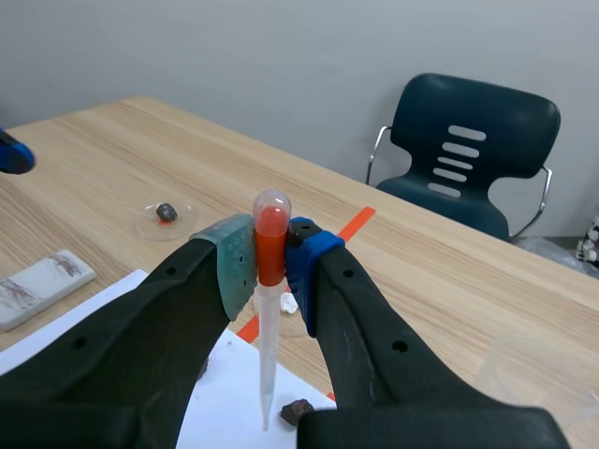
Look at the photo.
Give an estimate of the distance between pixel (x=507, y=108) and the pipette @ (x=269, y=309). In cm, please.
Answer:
112.8 cm
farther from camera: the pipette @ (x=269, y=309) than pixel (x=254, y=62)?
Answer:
nope
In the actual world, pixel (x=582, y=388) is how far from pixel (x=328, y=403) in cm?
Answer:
21.4 cm
